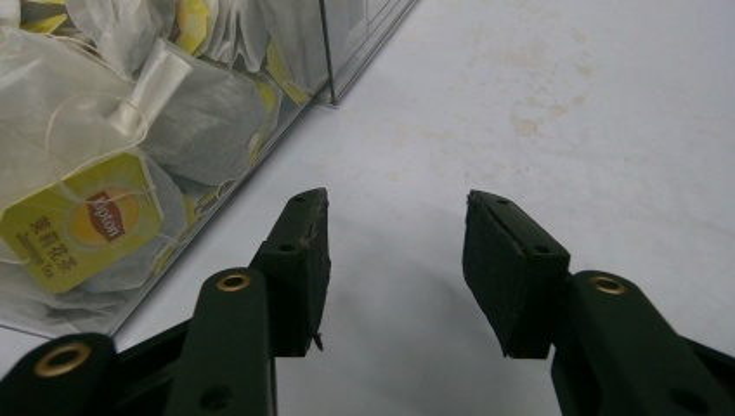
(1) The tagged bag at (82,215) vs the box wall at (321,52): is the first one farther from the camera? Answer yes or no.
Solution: No.
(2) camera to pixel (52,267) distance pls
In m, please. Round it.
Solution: 0.08 m.
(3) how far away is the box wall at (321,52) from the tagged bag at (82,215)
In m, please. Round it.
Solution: 0.10 m.
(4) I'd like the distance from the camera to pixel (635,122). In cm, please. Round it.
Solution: 15 cm.
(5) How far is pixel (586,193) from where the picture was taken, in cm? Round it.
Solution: 13 cm.
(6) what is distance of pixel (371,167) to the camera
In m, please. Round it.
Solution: 0.14 m.
